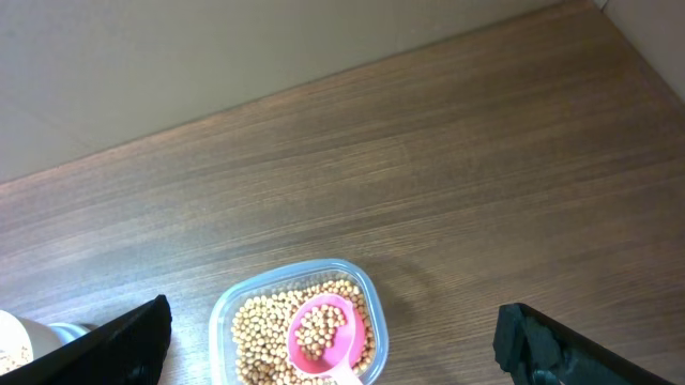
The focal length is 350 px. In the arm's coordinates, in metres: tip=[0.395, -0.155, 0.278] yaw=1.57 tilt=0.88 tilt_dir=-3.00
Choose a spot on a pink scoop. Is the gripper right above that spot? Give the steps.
Pink scoop: at (313, 369)
Spot straight below the gripper: (382, 343)
Error right in the picture ≈ -0.067 m
Error up in the picture ≈ -0.021 m
Picture right, in the arm's axes = (cos(yaw), sin(yaw)) = (cos(1.57), sin(1.57)) = (0.001, 1.000)
Picture up, in the arm's axes = (-sin(yaw), cos(yaw)) = (-1.000, 0.001)
Move = error right × picture right + error up × picture up = -0.067 × (0.001, 1.000) + (-0.021) × (-1.000, 0.001) = (0.021, -0.067) m
Target = tip + move = (0.395, -0.155) + (0.021, -0.067) = (0.416, -0.222) m
Distance to move = √(0.021² + (-0.067)²) = 0.070 m
Lined up (within 0.02 m)? 0.070 ≥ 0.02, so no
